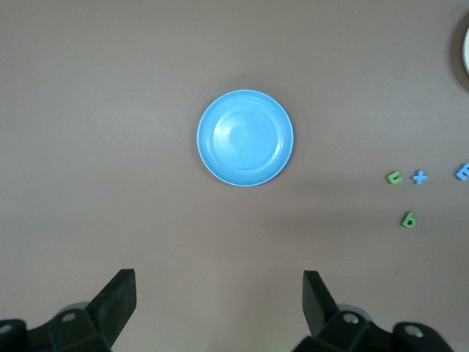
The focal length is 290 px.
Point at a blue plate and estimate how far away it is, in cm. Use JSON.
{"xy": [245, 132], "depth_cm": 60.9}
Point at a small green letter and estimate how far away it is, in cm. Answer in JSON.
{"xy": [407, 221], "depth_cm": 62.7}
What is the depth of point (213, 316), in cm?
66.5
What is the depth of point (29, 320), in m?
0.674
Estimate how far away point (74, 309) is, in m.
0.109
